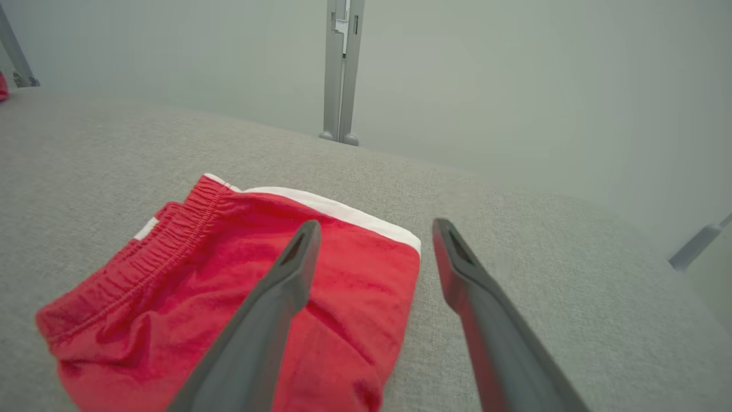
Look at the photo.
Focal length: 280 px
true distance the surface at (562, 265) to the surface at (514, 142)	18.6 in
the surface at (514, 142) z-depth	25.7 in
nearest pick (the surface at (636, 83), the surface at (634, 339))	The surface at (634, 339)
